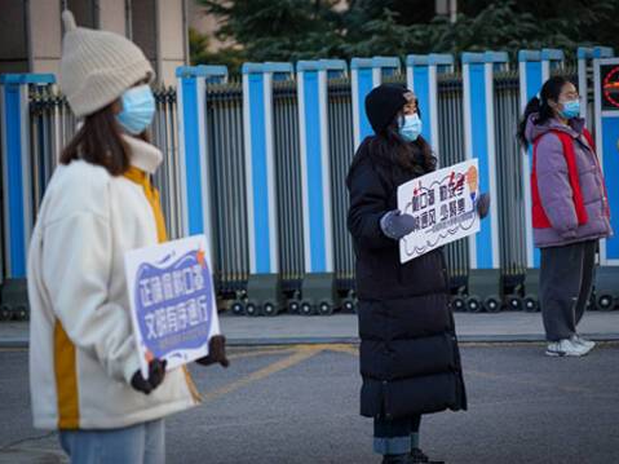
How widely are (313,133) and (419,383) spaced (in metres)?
6.91

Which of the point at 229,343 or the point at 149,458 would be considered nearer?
the point at 149,458

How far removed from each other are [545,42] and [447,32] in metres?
1.80

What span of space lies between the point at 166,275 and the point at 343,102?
9.35 meters

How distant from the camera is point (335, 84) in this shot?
13883mm

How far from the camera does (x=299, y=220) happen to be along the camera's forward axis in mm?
14086

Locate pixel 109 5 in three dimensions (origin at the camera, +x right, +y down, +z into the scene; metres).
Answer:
(-2.07, -2.33, 16.69)

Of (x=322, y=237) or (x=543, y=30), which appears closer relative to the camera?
(x=322, y=237)

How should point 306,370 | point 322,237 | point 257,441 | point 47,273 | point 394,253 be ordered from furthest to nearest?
point 322,237 → point 306,370 → point 257,441 → point 394,253 → point 47,273

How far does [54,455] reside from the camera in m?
8.50

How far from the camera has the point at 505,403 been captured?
9492mm

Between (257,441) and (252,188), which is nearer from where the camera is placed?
(257,441)

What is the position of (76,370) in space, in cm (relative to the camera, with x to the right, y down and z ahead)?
(-67, 40, 466)

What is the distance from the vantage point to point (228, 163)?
14.2 metres

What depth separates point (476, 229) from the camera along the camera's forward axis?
310 inches

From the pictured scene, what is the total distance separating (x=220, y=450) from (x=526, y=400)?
206 cm

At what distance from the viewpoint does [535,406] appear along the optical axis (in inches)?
368

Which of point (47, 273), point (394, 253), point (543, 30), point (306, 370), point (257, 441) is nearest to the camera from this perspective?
point (47, 273)

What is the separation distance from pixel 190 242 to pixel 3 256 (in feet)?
32.4

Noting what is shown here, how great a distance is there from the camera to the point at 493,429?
875cm

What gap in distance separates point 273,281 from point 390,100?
22.4 ft

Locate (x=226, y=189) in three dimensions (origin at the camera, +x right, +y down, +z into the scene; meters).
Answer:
(-0.73, -0.37, 14.20)

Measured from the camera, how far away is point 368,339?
724 centimetres
